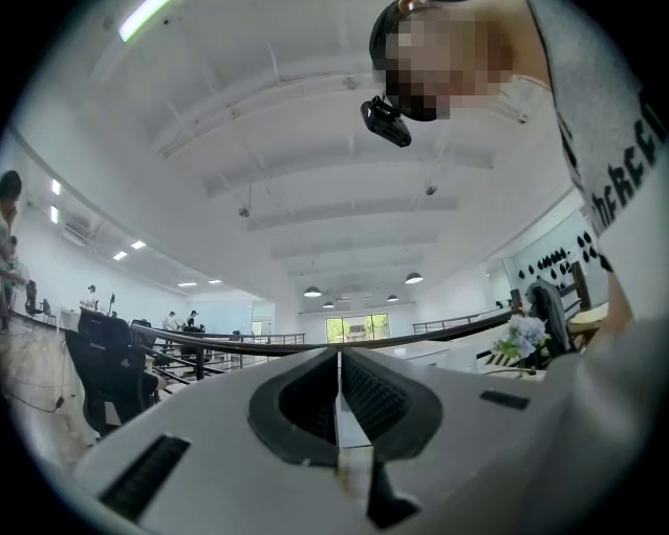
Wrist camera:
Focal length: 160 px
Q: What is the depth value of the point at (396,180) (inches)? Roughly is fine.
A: 112 inches
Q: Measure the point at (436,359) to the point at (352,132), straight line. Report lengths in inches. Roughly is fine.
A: 107 inches
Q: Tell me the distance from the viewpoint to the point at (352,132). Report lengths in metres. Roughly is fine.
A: 1.90 metres
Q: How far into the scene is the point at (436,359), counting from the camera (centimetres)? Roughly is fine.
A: 36 centimetres
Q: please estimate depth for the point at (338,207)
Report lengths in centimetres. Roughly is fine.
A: 357 centimetres
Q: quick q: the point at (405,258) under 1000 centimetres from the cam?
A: Yes
